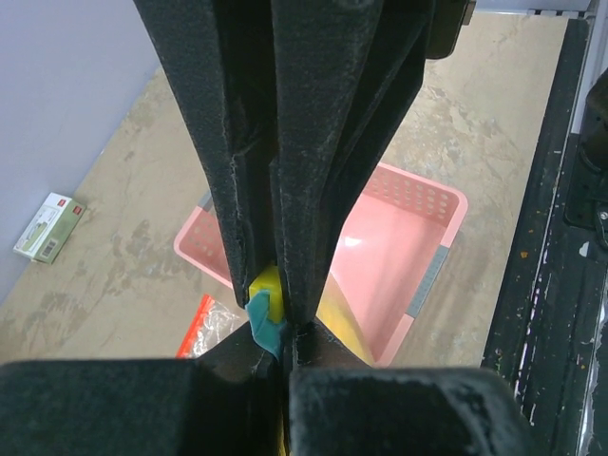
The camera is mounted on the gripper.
Give a pixel on a pink basket, and its distance along the optical axis in centimeters. (423, 195), 42.9 cm
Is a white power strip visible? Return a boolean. false
Not the pixel distance, the real one: how far is the spot at (370, 243) from the spot at (237, 142)? 42.1 cm
The spot at (55, 324) farther than the spot at (209, 93) by? 49.4 cm
closest to cam between the spot at (150, 46) and the teal strip? the teal strip
